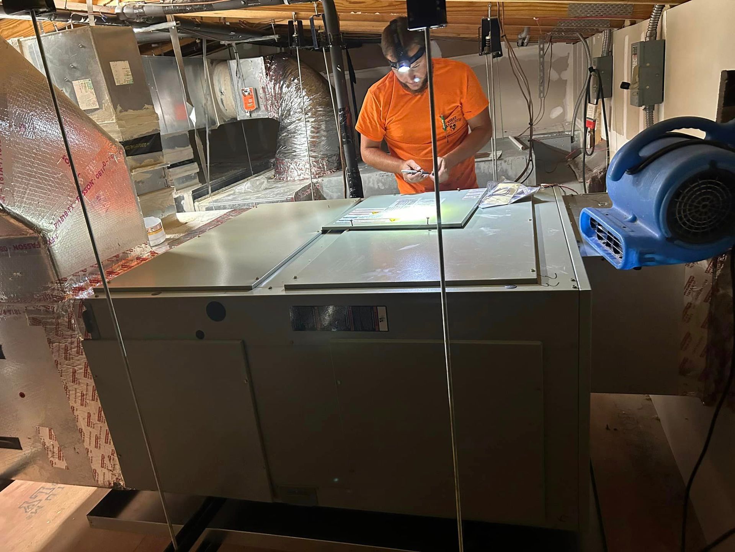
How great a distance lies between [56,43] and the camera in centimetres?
155

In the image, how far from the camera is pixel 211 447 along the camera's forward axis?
106 centimetres

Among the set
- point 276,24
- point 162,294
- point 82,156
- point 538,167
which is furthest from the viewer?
point 538,167

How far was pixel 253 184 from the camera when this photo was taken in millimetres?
3508

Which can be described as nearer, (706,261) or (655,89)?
(706,261)

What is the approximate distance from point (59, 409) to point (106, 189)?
561mm

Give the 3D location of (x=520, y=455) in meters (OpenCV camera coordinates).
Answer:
(0.27, 0.31, 0.88)

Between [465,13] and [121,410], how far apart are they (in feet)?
8.08

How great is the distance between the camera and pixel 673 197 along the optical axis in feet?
2.65

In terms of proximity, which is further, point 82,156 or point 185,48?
point 185,48

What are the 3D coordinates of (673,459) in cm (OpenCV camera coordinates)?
(88, 53, 144)

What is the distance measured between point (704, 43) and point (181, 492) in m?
1.99

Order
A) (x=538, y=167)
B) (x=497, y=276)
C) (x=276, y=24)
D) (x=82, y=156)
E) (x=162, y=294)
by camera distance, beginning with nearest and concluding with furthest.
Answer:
(x=497, y=276)
(x=162, y=294)
(x=82, y=156)
(x=276, y=24)
(x=538, y=167)

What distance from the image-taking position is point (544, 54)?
3.99 m

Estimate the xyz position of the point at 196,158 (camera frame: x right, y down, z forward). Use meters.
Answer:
(-1.29, -0.88, 3.78)

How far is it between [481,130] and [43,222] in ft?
4.49

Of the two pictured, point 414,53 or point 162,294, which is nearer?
point 162,294

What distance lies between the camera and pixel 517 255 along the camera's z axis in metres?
0.94

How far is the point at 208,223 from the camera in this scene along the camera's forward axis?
1711mm

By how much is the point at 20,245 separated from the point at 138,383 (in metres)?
0.42

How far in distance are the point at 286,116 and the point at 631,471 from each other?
3036 mm

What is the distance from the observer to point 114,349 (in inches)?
41.5

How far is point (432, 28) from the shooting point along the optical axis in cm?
63
